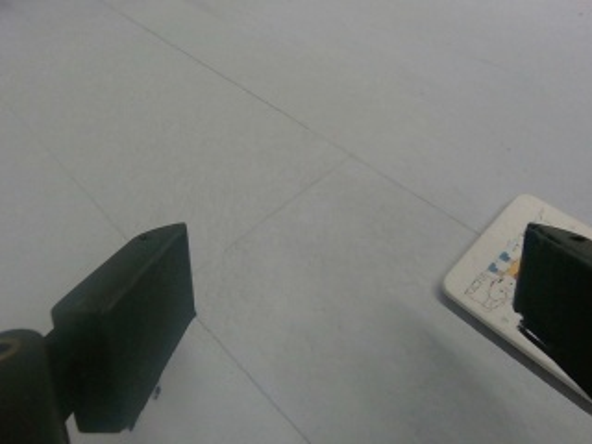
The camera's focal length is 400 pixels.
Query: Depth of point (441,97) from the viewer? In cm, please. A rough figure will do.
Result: 20 cm
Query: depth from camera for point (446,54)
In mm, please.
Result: 223 mm
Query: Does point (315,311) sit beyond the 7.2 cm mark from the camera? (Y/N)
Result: Y
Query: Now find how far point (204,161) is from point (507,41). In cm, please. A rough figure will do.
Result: 19 cm
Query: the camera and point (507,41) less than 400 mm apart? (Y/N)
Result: Y
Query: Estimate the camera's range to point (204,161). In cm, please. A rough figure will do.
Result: 18 cm
